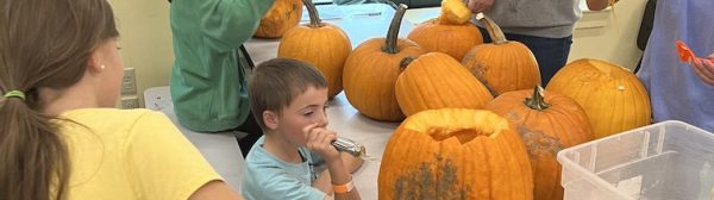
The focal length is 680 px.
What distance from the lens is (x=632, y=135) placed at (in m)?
0.99

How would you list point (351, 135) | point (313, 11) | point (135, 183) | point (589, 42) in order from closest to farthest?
1. point (135, 183)
2. point (351, 135)
3. point (313, 11)
4. point (589, 42)

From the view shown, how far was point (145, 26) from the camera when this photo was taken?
256 cm

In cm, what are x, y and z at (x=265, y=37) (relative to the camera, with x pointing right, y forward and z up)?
(-29, 219, 20)

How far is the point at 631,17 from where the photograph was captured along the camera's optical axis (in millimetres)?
3645

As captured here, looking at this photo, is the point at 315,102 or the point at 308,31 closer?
the point at 315,102

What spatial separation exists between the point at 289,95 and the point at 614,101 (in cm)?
57

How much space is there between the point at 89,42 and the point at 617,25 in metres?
3.34

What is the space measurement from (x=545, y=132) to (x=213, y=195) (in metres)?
0.53

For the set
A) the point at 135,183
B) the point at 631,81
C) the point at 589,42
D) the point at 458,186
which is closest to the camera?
the point at 135,183

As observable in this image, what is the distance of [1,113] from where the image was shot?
73 centimetres

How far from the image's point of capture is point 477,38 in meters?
1.56

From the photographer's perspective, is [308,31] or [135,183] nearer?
[135,183]

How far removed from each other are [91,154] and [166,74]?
6.55ft

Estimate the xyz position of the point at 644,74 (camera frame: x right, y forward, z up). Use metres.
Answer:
(0.58, 1.36, 0.05)

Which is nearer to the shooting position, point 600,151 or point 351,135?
point 600,151

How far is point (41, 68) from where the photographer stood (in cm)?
74

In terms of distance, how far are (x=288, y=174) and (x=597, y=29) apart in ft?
9.31

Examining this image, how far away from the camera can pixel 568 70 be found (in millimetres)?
1250

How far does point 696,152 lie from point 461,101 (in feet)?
1.29

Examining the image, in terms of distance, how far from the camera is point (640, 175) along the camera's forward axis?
3.31 ft

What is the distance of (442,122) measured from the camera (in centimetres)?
101

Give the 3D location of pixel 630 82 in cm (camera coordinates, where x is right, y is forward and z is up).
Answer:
(49, 121, 3)
